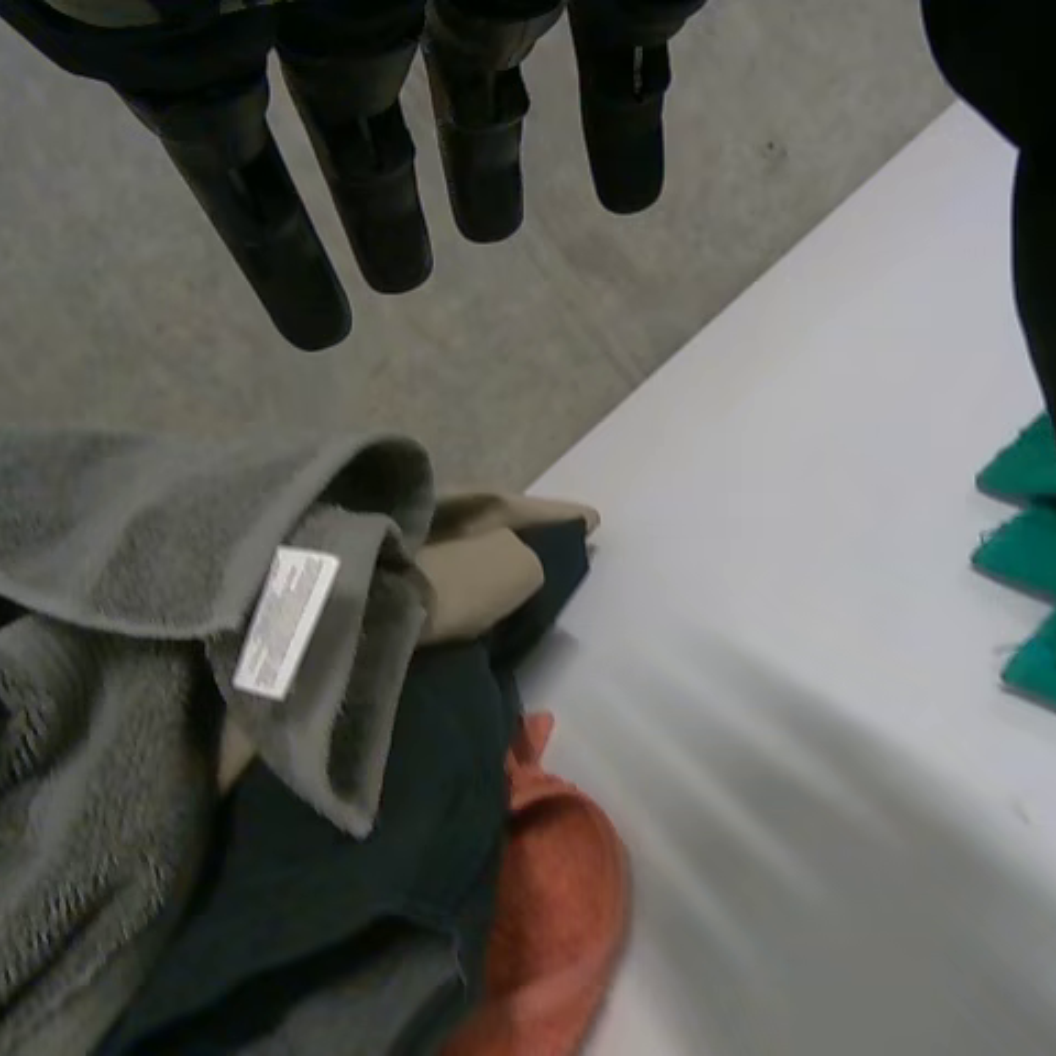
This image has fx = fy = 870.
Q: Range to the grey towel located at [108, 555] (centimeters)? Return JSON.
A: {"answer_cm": 30.2}
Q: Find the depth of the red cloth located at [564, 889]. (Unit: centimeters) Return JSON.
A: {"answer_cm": 27.9}
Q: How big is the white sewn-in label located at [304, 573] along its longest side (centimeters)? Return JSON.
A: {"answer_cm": 4.5}
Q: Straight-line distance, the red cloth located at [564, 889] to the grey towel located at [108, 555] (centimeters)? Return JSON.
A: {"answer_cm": 19.7}
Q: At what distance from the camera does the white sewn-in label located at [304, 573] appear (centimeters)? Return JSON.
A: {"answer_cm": 26.6}
